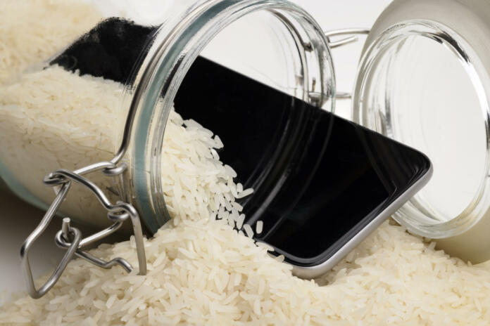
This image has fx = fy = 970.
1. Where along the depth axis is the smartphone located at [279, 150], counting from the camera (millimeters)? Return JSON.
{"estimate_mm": 402}
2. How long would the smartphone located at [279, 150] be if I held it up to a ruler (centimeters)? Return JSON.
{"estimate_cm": 14}
